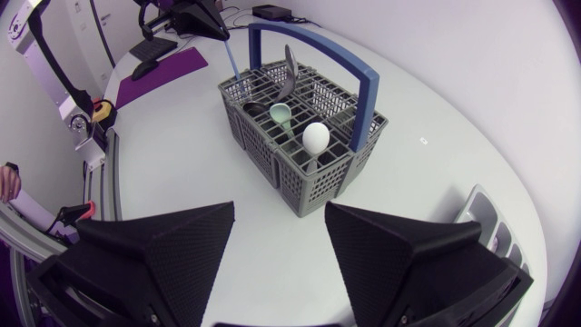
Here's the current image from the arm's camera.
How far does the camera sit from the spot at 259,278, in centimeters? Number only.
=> 24
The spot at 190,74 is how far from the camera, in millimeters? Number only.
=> 581
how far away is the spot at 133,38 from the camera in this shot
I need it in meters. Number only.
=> 1.79
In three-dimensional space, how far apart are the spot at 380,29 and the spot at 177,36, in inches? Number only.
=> 39
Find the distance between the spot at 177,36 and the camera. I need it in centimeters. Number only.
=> 89
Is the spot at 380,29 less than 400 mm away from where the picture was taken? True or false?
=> false
